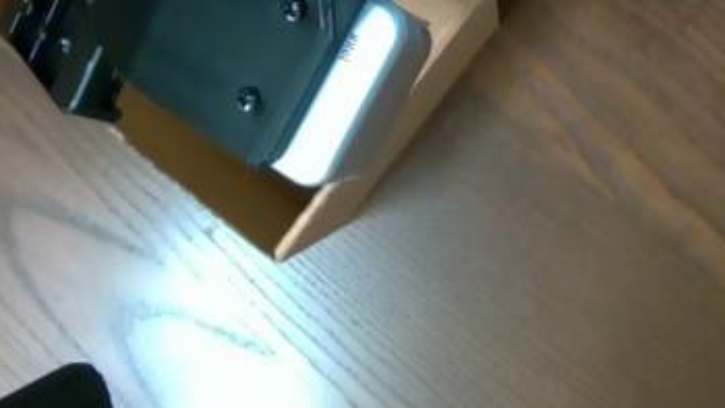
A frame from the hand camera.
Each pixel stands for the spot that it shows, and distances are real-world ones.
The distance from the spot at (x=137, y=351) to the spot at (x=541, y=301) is 227 millimetres.
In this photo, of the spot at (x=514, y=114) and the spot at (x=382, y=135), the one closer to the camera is the spot at (x=382, y=135).
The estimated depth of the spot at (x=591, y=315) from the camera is 335 millimetres.
